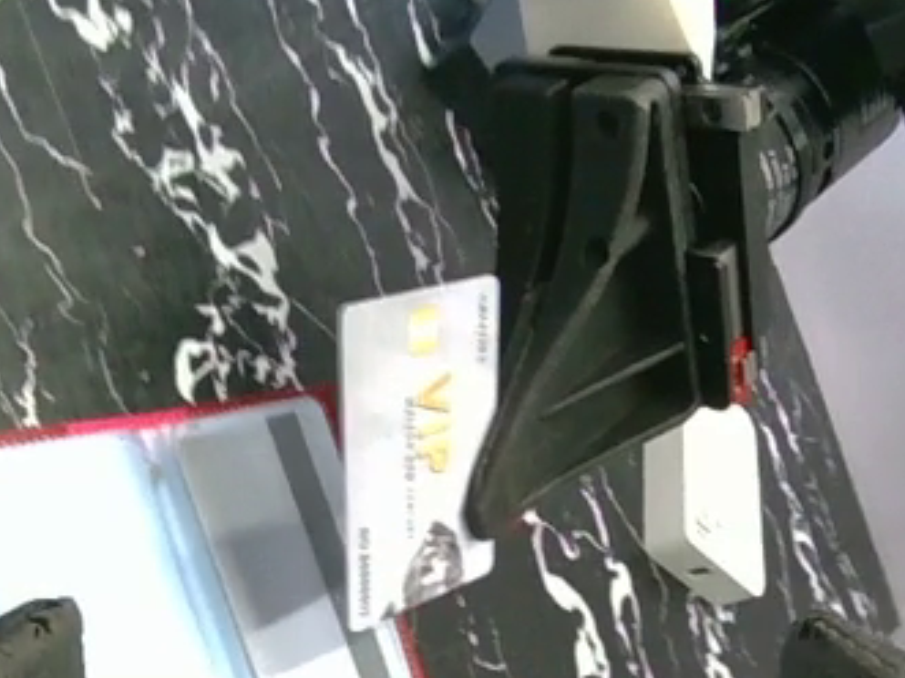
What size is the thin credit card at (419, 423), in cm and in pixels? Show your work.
True size ~ 8.3 cm
Edges: (419, 291), (419, 602)
Size in pixels = 602 - 291 = 311 px
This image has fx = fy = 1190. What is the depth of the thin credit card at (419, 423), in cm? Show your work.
Depth = focal length * true size / size in pixels = 1190 * 8.3 / 311 = 31.8 cm
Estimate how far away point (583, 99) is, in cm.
30.0
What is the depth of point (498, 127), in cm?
32.2
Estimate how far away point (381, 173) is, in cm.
44.4
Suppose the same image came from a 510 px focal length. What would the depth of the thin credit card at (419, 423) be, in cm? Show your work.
Depth = focal length * true size / size in pixels = 510 * 8.3 / 311 = 13.6 cm
